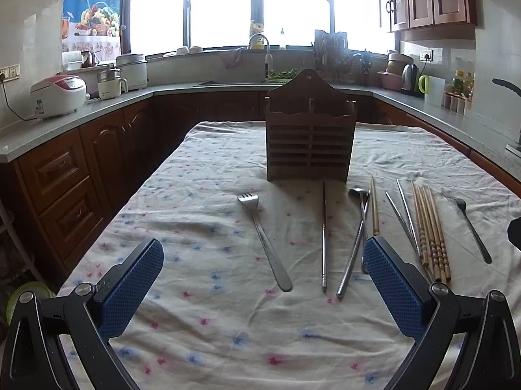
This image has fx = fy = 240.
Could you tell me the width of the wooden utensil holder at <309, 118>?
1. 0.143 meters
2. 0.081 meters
1
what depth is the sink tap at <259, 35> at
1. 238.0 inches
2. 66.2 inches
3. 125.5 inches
2
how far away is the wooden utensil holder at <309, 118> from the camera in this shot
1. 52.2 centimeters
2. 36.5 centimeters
2
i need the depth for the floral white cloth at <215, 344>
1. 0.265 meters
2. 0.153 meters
2
